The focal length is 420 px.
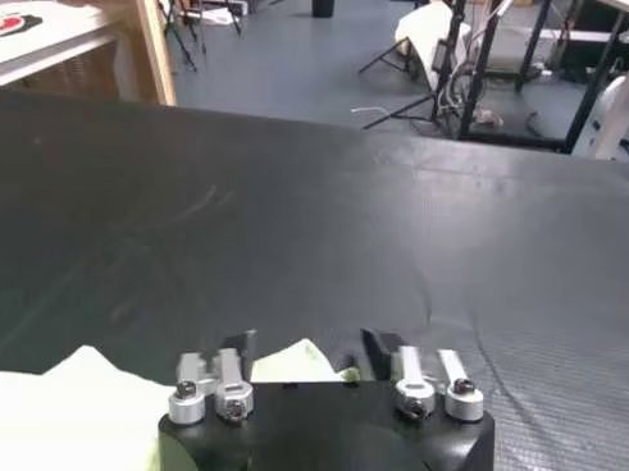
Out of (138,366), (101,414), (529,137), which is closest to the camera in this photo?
(101,414)

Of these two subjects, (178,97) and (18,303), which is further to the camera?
(178,97)

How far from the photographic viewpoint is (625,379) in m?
0.235

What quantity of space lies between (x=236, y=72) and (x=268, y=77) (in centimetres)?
26.0

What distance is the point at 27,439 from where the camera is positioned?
7.26 inches

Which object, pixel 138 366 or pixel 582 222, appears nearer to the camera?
pixel 138 366

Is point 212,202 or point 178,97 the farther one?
point 178,97

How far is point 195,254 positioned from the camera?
302 mm

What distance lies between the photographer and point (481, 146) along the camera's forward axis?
1.465 ft

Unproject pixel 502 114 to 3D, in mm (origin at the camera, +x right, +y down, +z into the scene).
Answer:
(1122, -724, 2591)

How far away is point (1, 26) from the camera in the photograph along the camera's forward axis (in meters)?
0.776

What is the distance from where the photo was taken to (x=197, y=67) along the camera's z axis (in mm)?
3202

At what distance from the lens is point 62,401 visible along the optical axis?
20.1cm

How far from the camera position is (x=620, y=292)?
0.287 m

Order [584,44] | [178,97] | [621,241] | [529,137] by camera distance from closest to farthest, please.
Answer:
1. [621,241]
2. [529,137]
3. [178,97]
4. [584,44]

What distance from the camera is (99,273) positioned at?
0.928 feet

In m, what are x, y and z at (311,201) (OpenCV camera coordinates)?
(-0.003, -0.029, 0.358)

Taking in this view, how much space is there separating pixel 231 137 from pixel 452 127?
2.099 m

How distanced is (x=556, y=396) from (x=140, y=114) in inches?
18.92

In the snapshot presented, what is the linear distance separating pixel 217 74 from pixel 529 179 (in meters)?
3.056

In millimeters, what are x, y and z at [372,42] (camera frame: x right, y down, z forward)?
(513, -1738, 3855)

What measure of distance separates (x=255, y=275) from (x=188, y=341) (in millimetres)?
65

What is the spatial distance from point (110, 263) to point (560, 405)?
11.36 inches
